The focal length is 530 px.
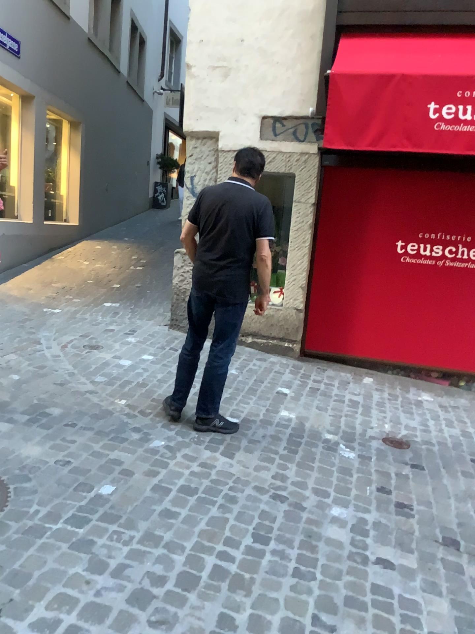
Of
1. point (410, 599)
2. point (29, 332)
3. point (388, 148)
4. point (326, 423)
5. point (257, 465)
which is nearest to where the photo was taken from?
point (410, 599)

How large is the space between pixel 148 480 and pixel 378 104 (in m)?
3.13

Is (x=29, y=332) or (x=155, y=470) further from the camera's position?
(x=29, y=332)

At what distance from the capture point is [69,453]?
2.68 m

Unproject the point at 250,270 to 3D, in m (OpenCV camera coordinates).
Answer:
(0.08, -0.23, 3.03)

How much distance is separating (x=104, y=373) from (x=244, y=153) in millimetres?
1968

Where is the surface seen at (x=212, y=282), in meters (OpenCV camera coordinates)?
(-0.14, -0.16, 3.07)

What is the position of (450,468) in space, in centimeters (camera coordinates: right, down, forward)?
(129, 96, 318)

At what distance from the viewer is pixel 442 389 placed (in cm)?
482

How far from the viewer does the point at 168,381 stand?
400 cm

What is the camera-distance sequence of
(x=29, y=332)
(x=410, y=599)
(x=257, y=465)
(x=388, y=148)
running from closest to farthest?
(x=410, y=599) < (x=257, y=465) < (x=388, y=148) < (x=29, y=332)

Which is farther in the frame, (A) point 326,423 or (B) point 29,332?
(B) point 29,332

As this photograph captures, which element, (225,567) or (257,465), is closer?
(225,567)

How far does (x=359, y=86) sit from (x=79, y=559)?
3.63 metres

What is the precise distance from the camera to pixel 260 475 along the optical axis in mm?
2768

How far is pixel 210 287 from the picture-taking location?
10.1 feet

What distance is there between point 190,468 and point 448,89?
3217mm

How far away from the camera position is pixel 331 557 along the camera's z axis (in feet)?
7.07

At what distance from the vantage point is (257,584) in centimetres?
190

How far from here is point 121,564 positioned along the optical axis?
189 cm

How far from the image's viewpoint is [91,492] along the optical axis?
92.1 inches

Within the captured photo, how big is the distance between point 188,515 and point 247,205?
1.62 m

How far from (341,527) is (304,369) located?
2446mm
